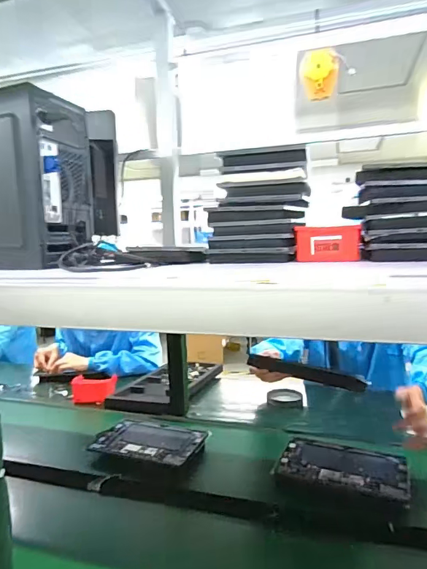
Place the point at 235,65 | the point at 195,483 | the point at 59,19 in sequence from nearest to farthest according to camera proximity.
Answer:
the point at 195,483
the point at 235,65
the point at 59,19

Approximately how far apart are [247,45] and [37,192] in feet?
2.49

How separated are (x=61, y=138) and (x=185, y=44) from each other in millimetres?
569

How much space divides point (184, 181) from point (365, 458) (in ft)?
2.59

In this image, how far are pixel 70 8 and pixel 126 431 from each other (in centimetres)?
235.2

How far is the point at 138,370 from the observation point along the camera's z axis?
152.1cm

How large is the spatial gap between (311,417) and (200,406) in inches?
15.14

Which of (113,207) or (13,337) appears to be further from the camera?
(13,337)

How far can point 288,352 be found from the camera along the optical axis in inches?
52.85

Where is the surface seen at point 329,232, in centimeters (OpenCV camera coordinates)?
(20.9, -9.3, 73.0)

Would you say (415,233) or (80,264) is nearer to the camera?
(415,233)

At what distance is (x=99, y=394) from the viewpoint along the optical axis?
127.7cm

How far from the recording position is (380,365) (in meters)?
1.29

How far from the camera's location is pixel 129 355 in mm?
1540

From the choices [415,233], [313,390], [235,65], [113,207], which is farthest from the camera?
[313,390]

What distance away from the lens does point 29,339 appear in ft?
6.19

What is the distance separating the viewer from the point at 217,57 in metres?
1.15

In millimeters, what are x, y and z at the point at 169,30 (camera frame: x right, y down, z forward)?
(-108, -617, 985)

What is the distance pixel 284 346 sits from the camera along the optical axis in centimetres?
129.9

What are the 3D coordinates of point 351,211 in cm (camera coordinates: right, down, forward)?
(25.8, -13.6, 75.9)

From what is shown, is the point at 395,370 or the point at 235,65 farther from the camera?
the point at 395,370

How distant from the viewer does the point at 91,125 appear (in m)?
0.94

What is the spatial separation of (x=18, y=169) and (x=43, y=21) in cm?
212.2
